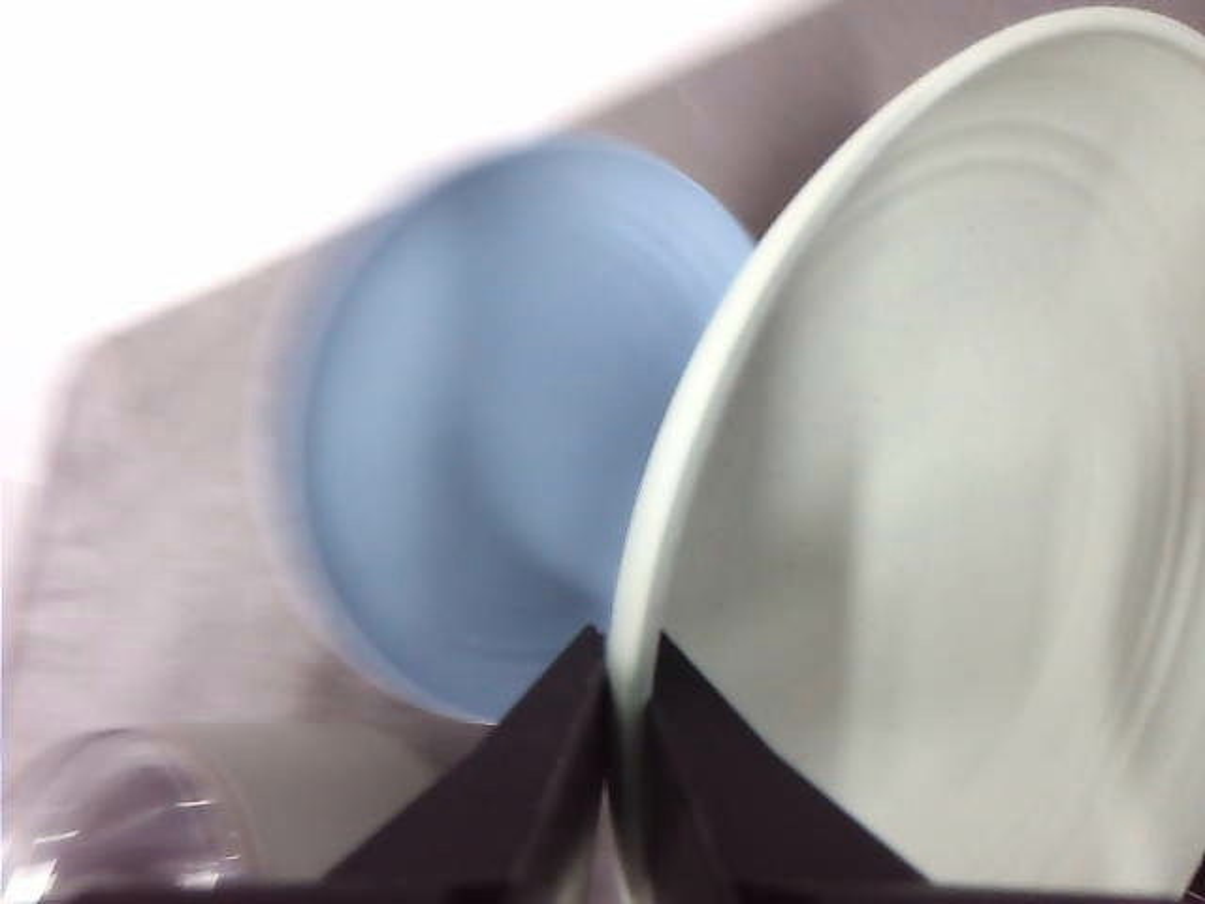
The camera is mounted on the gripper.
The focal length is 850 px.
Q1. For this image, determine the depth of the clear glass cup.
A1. 15.5 inches

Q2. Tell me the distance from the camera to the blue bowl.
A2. 11.6 inches

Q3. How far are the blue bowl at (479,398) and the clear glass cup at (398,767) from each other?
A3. 7.8 inches

